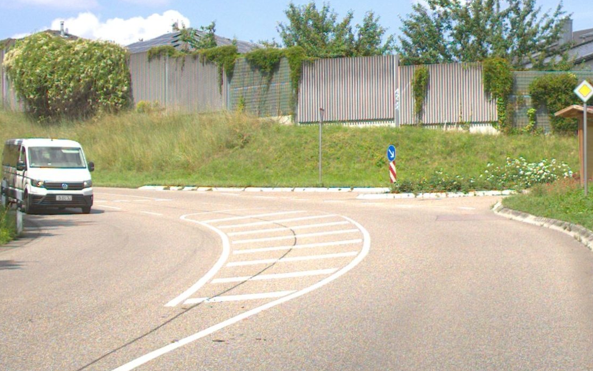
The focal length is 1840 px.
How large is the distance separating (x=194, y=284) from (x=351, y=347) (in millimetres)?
7836

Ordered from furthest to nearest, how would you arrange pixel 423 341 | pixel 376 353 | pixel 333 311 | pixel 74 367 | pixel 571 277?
pixel 571 277 → pixel 333 311 → pixel 423 341 → pixel 376 353 → pixel 74 367

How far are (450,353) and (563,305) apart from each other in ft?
18.0

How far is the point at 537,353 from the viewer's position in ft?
49.4

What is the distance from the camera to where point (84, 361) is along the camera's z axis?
1408cm

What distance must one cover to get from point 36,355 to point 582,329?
5.50 metres

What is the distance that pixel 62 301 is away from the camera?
65.4ft

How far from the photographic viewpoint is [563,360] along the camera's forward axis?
1459 cm

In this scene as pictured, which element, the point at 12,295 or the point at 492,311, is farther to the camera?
the point at 12,295

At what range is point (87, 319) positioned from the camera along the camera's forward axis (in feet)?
58.8

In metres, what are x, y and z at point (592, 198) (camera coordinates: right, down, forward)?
(7.17, 0.31, 44.27)

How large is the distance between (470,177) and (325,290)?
43907mm

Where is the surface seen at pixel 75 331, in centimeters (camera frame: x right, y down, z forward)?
(-198, 130, 1655)

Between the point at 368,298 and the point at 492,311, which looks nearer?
the point at 492,311

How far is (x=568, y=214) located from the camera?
4154 centimetres

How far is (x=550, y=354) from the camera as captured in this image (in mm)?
15049

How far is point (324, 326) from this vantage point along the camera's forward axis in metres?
17.4

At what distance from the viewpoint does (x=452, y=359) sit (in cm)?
1451

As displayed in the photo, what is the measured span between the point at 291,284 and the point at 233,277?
1.58 m

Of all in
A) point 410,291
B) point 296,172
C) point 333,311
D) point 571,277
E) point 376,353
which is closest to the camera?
point 376,353

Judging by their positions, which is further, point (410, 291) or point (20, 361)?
point (410, 291)

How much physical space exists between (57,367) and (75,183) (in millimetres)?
43686

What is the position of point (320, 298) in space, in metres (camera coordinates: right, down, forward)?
(0.27, 1.27, 20.69)
